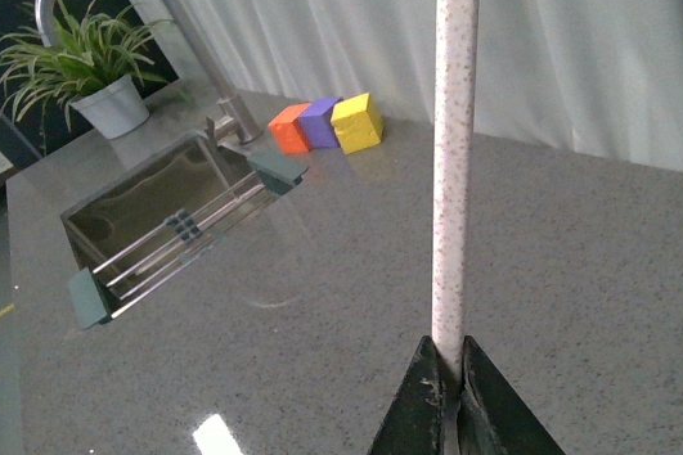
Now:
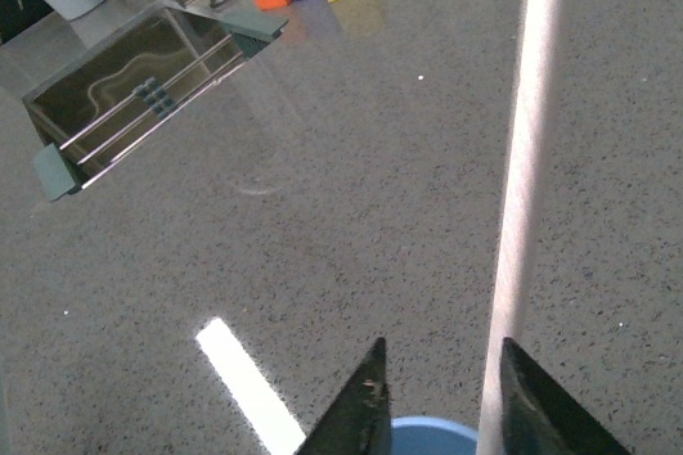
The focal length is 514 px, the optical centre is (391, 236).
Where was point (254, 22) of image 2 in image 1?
[278, 165]
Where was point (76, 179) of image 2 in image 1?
[107, 307]
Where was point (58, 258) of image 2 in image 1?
[87, 392]
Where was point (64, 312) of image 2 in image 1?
[90, 451]
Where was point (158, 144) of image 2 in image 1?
[186, 281]
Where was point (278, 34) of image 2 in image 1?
[299, 180]
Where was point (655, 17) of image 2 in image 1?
[624, 207]
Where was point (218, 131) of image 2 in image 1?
[241, 274]
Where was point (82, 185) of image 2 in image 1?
[113, 314]
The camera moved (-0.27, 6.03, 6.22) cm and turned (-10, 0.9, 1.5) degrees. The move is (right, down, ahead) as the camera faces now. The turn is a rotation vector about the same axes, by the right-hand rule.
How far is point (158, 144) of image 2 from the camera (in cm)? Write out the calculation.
Match in image 1: (186, 281)
Lens distortion: small
With the camera's turn undone = (186, 281) rotated by (10, -0.9, -1.5) degrees = (177, 197)
Shift in y = 197 - 144 = 53 px
Pixels from centre = 197 - 236 = -39 px
Depth = (focal length · move down - pixels from centre · move ahead) / shift = (514 · 6.03 - (-39) · 6.22) / 53 = (3099.42 - (-242.58)) / 53 = 3342 / 53 = 63.1 cm
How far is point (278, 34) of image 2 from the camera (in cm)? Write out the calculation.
Match in image 1: (299, 180)
Lens distortion: small
With the camera's turn undone = (299, 180) rotated by (10, -0.9, -1.5) degrees = (285, 89)
Shift in y = 89 - 34 = 55 px
Pixels from centre = 89 - 236 = -147 px
Depth = (focal length · move down - pixels from centre · move ahead) / shift = (514 · 6.03 - (-147) · 6.22) / 55 = (3099.42 - (-914.34)) / 55 = 4013.76 / 55 = 73.0 cm
